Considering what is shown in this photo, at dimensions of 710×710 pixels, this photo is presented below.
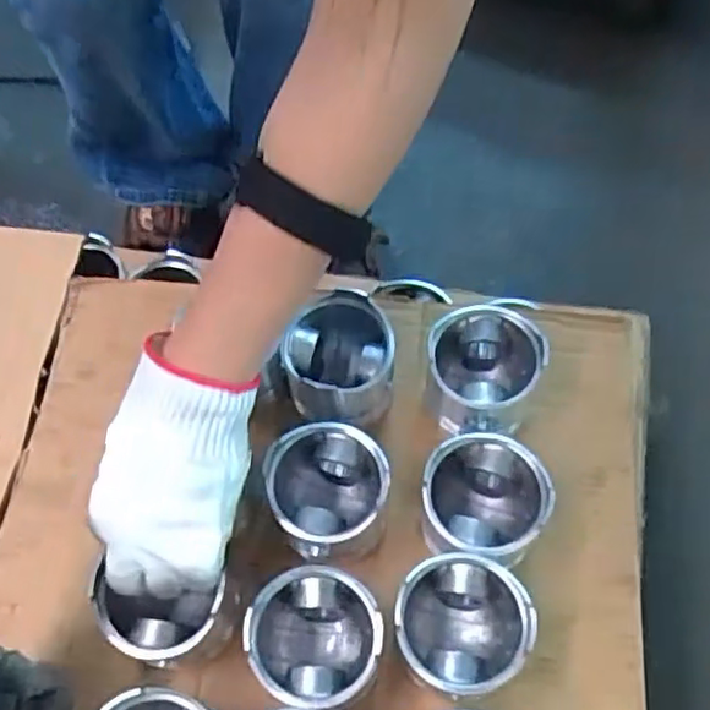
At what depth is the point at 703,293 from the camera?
96.2 cm

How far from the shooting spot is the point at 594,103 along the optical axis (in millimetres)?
1004

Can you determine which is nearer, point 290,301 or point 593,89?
point 290,301

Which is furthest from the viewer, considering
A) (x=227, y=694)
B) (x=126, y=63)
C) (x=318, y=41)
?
(x=126, y=63)

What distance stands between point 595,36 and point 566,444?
65.6cm

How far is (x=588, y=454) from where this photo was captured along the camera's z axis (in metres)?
0.565

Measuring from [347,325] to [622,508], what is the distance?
231mm

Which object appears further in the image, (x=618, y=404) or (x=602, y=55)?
(x=602, y=55)

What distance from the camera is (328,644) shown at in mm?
481

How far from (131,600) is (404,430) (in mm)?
217

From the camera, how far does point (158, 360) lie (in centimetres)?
41.3

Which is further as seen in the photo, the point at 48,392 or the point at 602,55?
the point at 602,55

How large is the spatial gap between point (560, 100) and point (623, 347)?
50.4 centimetres

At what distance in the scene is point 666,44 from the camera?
0.990 meters

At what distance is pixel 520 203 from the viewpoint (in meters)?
0.977

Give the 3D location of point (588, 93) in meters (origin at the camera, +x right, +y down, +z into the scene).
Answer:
(0.296, -0.332, 1.003)

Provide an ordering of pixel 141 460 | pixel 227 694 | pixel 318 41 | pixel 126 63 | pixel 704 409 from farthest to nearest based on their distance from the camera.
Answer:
pixel 704 409 > pixel 126 63 > pixel 227 694 > pixel 141 460 > pixel 318 41

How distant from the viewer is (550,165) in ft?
3.267

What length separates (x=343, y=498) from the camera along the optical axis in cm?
52.5

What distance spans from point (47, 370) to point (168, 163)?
0.271 m

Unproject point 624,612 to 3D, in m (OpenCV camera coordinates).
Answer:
(0.174, 0.166, 0.506)

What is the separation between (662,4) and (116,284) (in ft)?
2.532

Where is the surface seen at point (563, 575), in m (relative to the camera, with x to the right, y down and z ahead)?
(0.139, 0.148, 0.524)
